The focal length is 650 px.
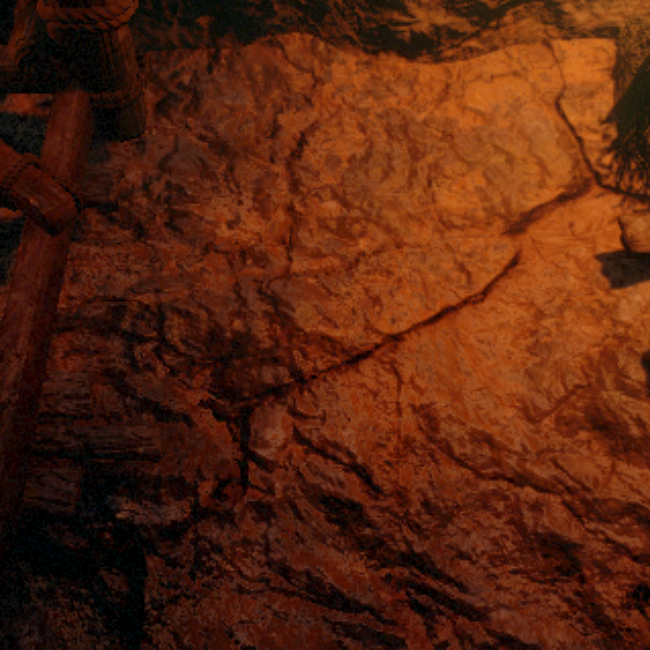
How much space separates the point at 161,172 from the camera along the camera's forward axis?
415 cm

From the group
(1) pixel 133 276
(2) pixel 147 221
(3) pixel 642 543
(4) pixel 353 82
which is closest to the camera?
(3) pixel 642 543

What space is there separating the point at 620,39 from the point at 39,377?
4.00m

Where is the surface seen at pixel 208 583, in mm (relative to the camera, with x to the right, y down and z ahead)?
(-551, 1225, 2929)

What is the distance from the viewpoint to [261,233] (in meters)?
3.98

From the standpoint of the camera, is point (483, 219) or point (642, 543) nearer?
point (642, 543)

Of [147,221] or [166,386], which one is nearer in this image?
[166,386]

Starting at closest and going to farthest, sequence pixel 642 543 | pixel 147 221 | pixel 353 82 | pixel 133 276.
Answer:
pixel 642 543
pixel 133 276
pixel 147 221
pixel 353 82

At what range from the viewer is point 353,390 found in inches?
134

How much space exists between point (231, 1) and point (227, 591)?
3.53 metres

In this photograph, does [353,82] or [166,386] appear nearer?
[166,386]

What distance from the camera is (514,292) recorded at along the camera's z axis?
3977 millimetres

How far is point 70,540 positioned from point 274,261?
1.91 m

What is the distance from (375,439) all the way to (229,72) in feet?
9.07

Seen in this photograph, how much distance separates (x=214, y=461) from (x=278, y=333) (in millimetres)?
799

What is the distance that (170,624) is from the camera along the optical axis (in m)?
2.79

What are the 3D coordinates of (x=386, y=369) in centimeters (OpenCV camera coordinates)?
(30, 25, 346)

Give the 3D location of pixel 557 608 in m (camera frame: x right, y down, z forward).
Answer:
(1.10, 1.37, 3.17)

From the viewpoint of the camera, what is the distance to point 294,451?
325 cm

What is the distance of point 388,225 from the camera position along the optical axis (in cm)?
404

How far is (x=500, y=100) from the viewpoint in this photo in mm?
4478

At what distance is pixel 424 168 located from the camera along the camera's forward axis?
14.1 feet

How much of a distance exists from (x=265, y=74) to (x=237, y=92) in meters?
0.23
